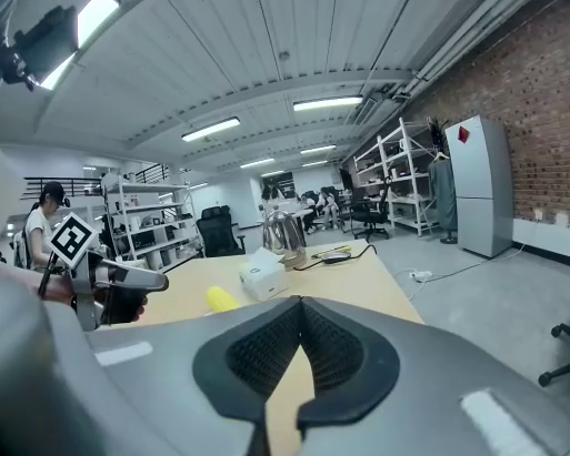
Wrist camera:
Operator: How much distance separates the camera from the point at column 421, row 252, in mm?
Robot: 1793
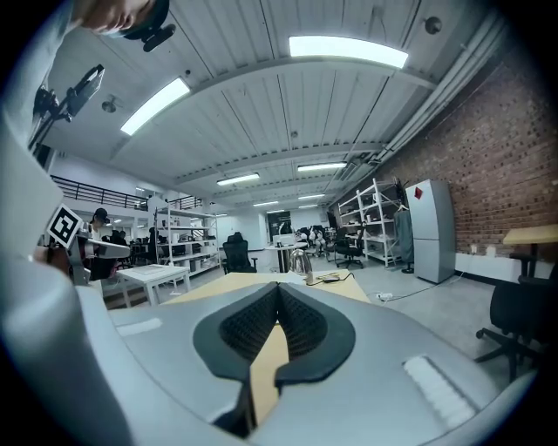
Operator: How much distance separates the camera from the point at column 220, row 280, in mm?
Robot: 930
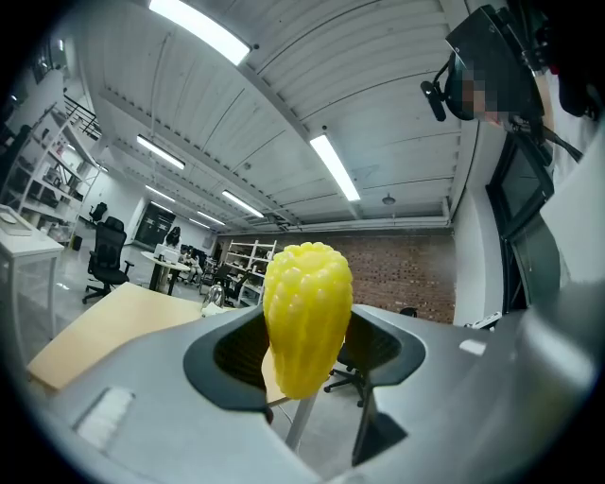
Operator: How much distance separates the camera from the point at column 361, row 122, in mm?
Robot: 1264
